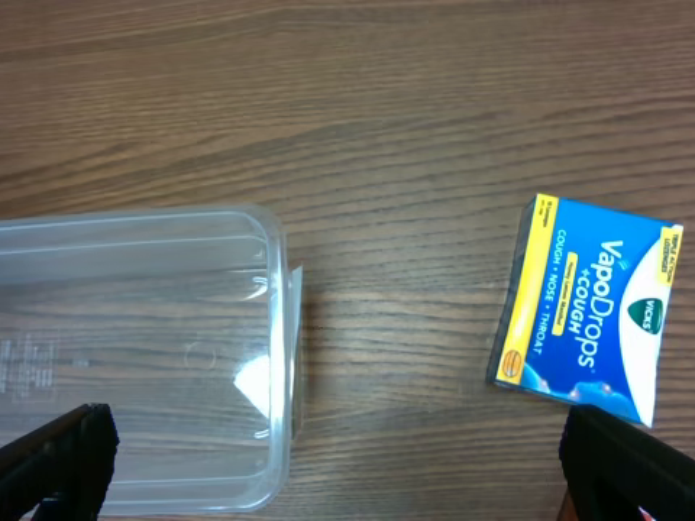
distance pixel x=493, y=236 to pixel x=44, y=61 (cm) = 37.6
viewer distance to pixel x=44, y=61 (cm) = 37.0
distance camera to pixel x=553, y=323 (cm) = 26.0
which nearer pixel x=173, y=64 or pixel x=550, y=259 = pixel x=550, y=259
line length pixel x=550, y=259 to pixel x=200, y=232 (cm) = 19.2
depth at pixel x=501, y=362 (cm) = 26.0
depth to pixel x=200, y=232 (cm) = 23.6
